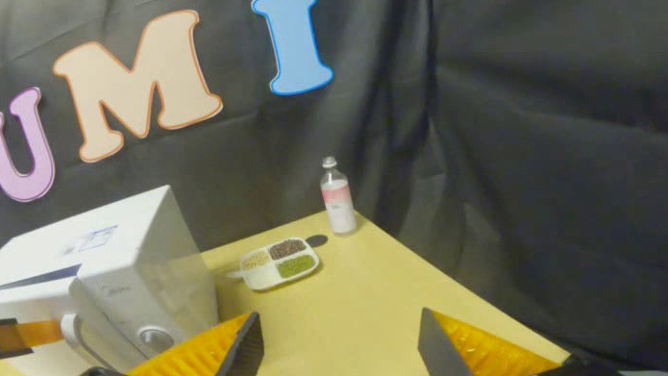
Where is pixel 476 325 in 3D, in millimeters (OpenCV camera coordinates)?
(194, 212, 346)

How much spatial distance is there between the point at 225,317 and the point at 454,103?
776 mm

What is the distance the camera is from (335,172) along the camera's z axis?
0.619 meters

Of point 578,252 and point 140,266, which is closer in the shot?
point 140,266

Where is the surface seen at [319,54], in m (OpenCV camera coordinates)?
(-0.035, -0.363, 0.671)

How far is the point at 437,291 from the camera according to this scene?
42.8cm

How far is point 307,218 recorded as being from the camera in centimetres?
76.3

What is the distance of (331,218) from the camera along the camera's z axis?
641 millimetres

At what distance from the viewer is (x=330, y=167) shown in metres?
0.613

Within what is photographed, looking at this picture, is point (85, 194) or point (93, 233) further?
point (85, 194)

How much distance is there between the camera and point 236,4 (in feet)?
1.839

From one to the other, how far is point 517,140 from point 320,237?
20.87 inches

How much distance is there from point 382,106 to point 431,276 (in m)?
0.505

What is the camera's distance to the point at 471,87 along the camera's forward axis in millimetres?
688

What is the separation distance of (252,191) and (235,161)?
0.306 feet

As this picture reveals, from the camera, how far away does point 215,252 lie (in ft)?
2.254

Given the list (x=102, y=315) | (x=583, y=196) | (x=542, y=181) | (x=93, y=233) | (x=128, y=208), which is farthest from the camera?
(x=542, y=181)
